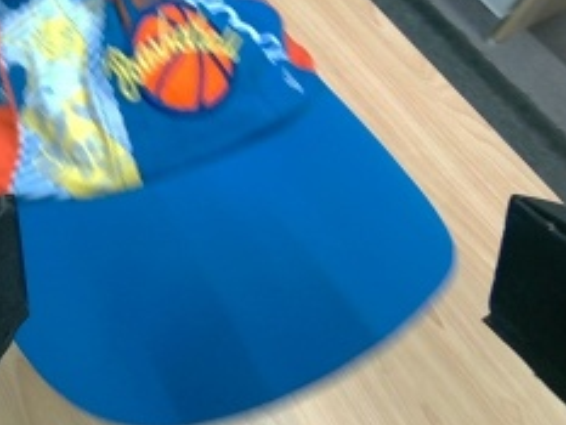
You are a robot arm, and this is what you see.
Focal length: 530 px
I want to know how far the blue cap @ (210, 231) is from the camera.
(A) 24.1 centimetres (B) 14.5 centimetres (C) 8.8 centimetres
B
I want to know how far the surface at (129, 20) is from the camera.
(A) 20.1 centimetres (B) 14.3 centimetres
B
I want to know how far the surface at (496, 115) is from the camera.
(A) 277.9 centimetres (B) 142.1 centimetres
B
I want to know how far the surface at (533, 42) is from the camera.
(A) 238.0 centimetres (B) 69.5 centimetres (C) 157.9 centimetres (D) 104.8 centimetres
C
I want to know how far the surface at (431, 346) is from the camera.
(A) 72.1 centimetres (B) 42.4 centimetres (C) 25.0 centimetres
B
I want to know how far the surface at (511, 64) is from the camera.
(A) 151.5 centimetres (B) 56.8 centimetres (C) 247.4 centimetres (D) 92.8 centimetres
A
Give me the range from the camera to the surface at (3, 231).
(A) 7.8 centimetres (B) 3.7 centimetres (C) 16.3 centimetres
A
